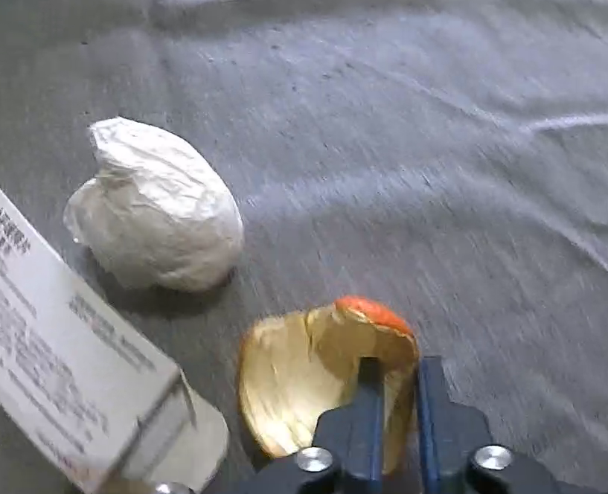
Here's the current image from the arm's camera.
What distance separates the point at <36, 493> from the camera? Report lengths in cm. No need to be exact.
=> 11
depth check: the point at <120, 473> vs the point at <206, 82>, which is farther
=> point at <206, 82>
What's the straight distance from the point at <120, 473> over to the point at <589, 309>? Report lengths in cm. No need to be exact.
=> 17
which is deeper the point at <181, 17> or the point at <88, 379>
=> point at <181, 17>
